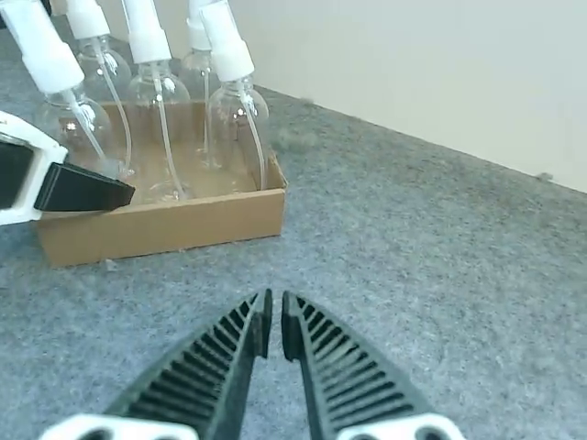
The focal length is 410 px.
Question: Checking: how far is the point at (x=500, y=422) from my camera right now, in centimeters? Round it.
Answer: 22

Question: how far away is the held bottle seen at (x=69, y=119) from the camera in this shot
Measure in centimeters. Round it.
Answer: 24

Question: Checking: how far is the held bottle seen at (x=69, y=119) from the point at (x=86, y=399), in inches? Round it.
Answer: 6

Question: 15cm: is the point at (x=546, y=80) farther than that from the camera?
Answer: yes

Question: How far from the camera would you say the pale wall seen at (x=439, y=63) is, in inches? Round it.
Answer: 16

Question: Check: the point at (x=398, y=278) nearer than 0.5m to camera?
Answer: yes

